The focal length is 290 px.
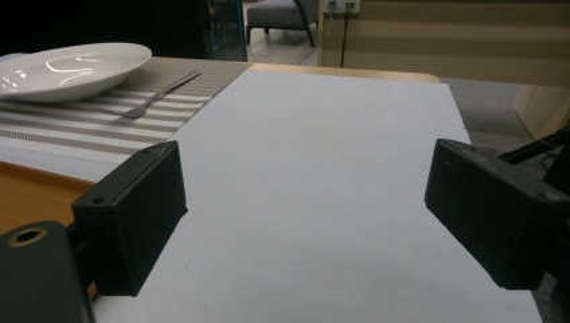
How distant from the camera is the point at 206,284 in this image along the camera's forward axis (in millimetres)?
159

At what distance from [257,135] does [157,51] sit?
1.348 meters

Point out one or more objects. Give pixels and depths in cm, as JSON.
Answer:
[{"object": "fork", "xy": [159, 93], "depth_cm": 37.7}]

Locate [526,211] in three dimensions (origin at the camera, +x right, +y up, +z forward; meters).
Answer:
(0.056, -0.012, 0.067)

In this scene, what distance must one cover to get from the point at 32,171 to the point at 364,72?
44.7 cm

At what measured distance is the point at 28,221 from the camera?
0.639 feet

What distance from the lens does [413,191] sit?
8.32 inches

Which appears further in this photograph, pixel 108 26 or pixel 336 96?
pixel 108 26

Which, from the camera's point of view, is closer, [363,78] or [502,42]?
[363,78]

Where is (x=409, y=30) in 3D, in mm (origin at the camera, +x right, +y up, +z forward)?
(586, 615, 1364)

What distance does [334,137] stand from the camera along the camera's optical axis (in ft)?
0.917

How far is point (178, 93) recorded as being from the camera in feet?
1.262

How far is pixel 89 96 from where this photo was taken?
364 mm

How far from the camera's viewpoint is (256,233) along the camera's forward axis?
0.186 m

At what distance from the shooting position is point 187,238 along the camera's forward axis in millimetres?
185

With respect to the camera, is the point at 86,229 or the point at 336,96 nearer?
the point at 86,229

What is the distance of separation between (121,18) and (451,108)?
1388mm
